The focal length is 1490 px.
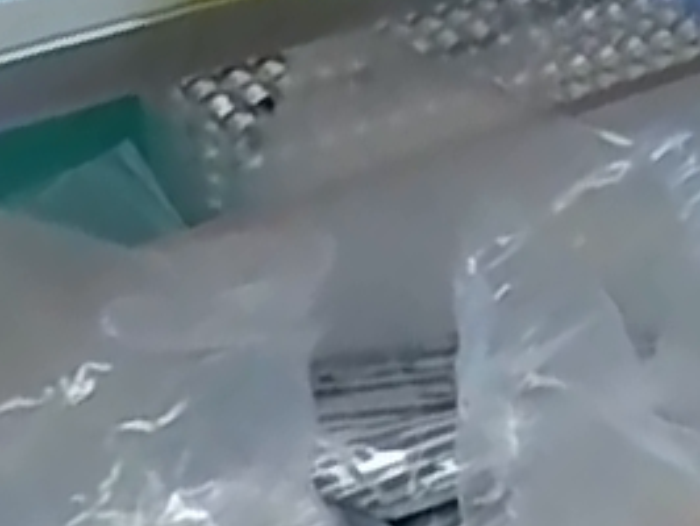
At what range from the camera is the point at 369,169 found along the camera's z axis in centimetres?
82.7

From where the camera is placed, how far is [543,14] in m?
1.30

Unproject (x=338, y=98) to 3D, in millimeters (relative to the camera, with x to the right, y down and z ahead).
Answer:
(-6, -87, 788)

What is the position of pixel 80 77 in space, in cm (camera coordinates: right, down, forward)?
(-14.4, -10.0, 80.8)

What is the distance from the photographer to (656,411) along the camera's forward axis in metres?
0.69

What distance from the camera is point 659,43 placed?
4.134 feet

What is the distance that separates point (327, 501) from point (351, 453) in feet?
0.11

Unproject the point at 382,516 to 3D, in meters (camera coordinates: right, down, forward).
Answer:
(0.018, 0.136, 0.812)

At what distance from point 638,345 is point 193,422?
0.22m

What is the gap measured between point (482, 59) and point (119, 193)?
51.0 cm

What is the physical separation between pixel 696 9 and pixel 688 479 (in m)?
0.72

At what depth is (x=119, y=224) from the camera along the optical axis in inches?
31.22

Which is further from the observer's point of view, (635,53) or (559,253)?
(635,53)

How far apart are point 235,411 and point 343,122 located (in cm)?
17.1

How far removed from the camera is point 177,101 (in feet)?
3.85

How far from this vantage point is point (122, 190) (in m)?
0.80

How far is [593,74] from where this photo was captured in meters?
1.22

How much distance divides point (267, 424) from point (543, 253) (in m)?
0.17

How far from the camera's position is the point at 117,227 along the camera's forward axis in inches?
31.21
